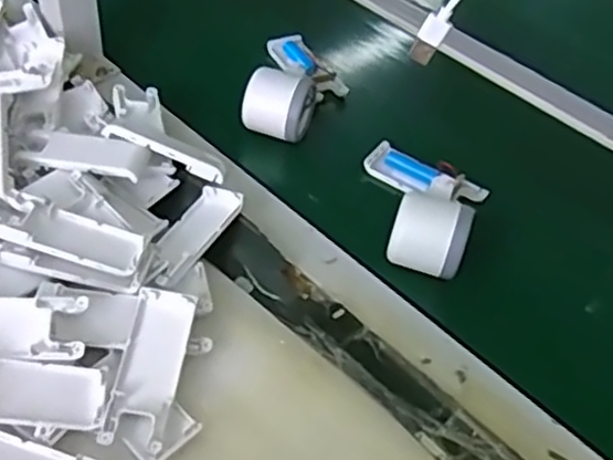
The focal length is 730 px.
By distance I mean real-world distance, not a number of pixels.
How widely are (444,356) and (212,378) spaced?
0.166 meters

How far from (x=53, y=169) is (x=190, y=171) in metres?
0.107

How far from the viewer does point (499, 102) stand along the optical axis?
2.805ft

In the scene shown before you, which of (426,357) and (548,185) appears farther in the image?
(548,185)

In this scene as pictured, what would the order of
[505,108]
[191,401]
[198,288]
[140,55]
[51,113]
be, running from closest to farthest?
[191,401], [198,288], [51,113], [140,55], [505,108]

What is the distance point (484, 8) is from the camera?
3.036 feet

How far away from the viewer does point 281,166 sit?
0.664m

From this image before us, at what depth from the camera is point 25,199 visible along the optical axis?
506mm

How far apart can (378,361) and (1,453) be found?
25.1 centimetres

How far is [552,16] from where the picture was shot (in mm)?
916

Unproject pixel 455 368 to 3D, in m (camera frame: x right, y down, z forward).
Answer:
(0.104, 0.097, 0.518)

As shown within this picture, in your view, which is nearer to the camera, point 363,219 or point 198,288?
point 198,288

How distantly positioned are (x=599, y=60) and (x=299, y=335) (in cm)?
60.1

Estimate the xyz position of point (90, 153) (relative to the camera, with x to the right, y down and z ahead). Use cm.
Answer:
(-17.3, -6.1, 57.5)

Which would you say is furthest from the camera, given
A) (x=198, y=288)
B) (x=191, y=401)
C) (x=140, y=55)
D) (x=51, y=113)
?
(x=140, y=55)

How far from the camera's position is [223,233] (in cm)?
56.3

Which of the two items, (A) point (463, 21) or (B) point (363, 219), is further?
(A) point (463, 21)

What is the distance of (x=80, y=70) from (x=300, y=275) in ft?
1.008

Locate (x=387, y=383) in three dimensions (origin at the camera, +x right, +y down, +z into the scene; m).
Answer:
(0.055, 0.105, 0.505)

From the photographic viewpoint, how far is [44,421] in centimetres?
43.6

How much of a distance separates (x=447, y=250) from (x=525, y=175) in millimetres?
372

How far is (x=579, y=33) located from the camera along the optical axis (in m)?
0.911

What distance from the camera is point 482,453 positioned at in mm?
474
